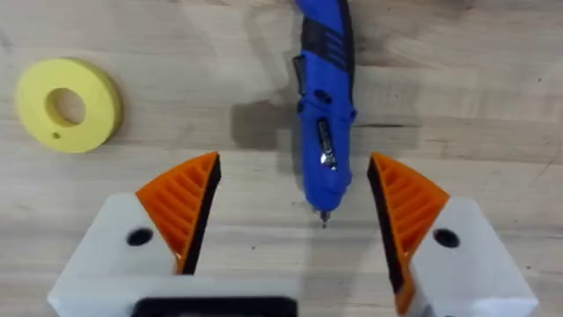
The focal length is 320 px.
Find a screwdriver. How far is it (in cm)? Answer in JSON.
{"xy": [323, 115], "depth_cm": 29.7}
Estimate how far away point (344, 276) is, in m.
0.388
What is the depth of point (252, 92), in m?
0.328
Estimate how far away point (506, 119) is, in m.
0.347
